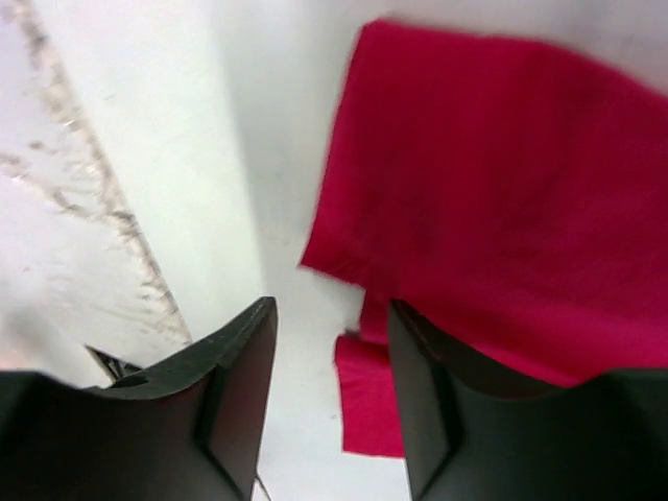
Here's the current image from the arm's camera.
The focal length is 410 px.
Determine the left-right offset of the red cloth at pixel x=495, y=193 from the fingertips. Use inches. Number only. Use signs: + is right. 1.7
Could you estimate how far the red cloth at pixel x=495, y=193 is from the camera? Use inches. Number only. 4.3
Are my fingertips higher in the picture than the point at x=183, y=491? yes
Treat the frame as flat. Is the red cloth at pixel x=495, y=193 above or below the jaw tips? above
